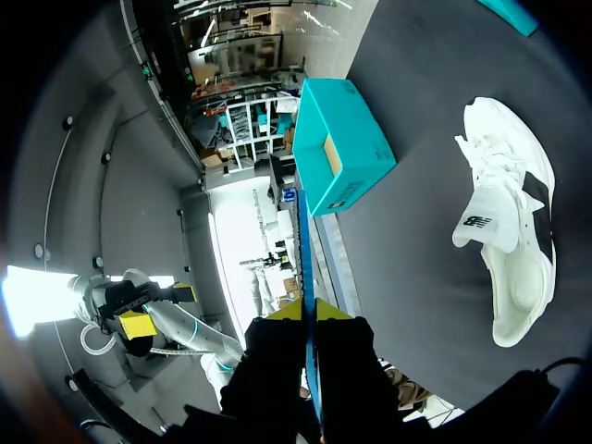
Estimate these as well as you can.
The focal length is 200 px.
[request] Order the spot at pixel (383,263) and the spot at pixel (430,261) by distance to the camera: which is closest? Reply in plain English.
[reply] Looking at the spot at pixel (383,263) and the spot at pixel (430,261), what sits nearer the lens is the spot at pixel (430,261).
[request] 2 m: is the spot at pixel (223,117) farther than that from the camera?
[reply] yes
[request] What is the depth value of the spot at pixel (268,128) in m? Reply in plain English.
[reply] The image puts the spot at pixel (268,128) at a depth of 3.56 m.
[request] distance between the spot at pixel (240,168) and the spot at pixel (383,263) in m? Reply in plain English.
[reply] Measured in 3D, the distance from the spot at pixel (240,168) to the spot at pixel (383,263) is 4.58 m.
[request] Distance, the spot at pixel (268,128) to the spot at pixel (204,281) in m? Reply in plain English.
[reply] Between the spot at pixel (268,128) and the spot at pixel (204,281), the distance is 3.87 m.
[request] What depth would a depth sensor at the camera report for the spot at pixel (240,168) in m? Reply in plain English.
[reply] The estimated depth of the spot at pixel (240,168) from the camera is 4.40 m.
[request] I need to know: is the spot at pixel (204,281) over 3 m from the camera?
[reply] yes
